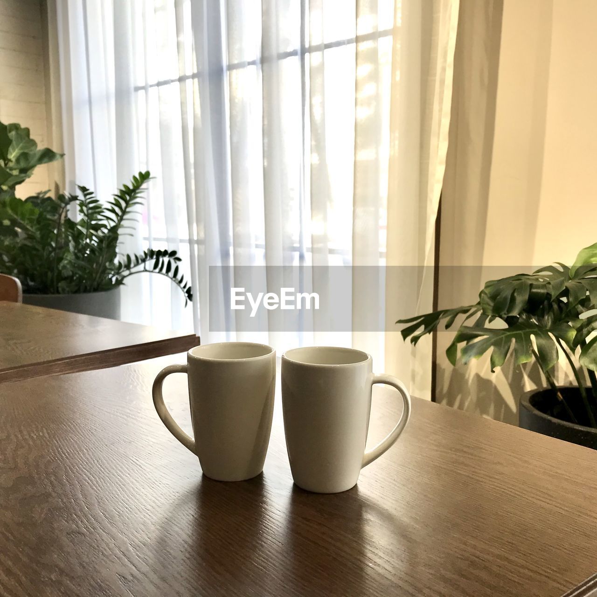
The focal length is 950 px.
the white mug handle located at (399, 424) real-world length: 8.3 cm
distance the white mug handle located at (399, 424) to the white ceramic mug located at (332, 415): 7.1 cm
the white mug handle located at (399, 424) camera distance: 87.2 cm
